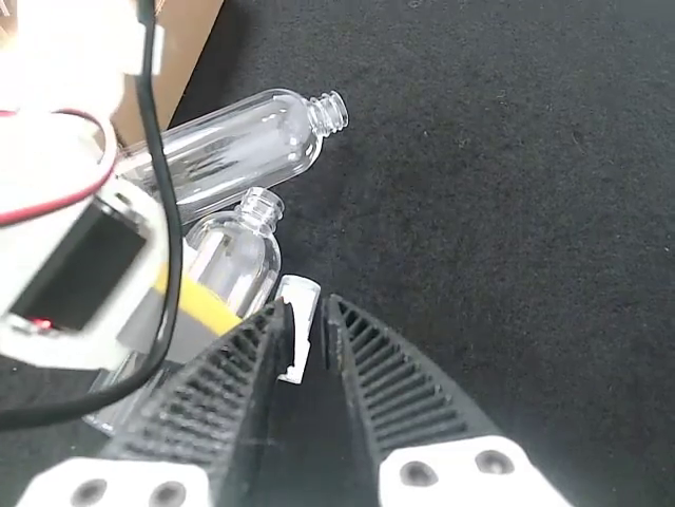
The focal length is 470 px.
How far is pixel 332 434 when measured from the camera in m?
0.189

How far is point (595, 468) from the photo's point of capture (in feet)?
0.587

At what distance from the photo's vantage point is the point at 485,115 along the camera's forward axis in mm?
258

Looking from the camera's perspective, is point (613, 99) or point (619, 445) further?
point (613, 99)

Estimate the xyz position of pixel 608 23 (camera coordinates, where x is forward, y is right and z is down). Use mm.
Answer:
(287, 158, -139)

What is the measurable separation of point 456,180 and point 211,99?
0.146m

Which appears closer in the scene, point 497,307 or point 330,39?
point 497,307

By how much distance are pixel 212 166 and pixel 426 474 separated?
0.167m

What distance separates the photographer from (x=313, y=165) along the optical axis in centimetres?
24.7

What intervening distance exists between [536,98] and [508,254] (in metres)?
0.099

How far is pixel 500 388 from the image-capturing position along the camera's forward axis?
0.635 feet

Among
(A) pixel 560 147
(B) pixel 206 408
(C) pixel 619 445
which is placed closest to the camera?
(B) pixel 206 408

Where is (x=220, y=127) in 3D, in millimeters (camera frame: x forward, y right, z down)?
(213, -56, -57)

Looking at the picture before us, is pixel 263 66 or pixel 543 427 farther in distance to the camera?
pixel 263 66

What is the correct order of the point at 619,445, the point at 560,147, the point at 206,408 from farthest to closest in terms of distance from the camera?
the point at 560,147 > the point at 619,445 > the point at 206,408

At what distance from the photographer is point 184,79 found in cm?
27.2

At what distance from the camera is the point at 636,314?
0.205 metres

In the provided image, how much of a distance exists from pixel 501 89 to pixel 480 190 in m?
0.070

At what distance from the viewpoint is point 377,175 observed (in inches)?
9.60

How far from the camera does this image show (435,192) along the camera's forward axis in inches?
9.36

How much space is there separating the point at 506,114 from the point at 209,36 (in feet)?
0.608

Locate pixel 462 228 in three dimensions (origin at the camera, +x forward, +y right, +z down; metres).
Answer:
(0.228, 0.056, -0.012)

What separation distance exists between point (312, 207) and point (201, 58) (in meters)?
0.128
